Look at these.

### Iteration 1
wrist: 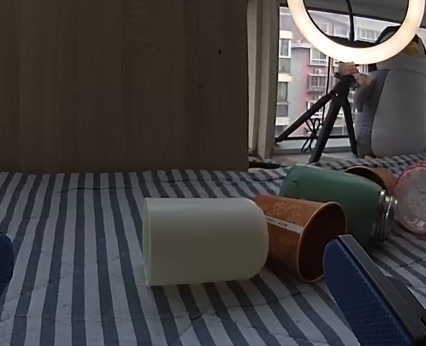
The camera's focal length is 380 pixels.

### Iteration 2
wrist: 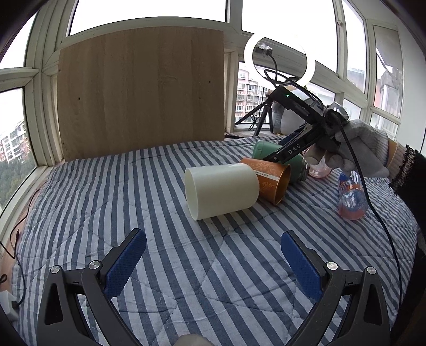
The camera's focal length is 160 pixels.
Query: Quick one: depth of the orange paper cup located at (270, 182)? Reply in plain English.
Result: 24.3 cm, roughly.
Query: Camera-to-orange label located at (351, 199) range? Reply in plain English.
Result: I'd say 21.9 cm.
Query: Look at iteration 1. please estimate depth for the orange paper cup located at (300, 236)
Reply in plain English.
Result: It's 30.2 cm away.
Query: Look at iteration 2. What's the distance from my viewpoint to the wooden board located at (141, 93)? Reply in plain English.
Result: It's 39.3 cm away.
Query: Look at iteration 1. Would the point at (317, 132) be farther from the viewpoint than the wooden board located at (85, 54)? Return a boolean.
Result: true
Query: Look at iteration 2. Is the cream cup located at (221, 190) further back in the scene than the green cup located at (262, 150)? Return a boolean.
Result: false
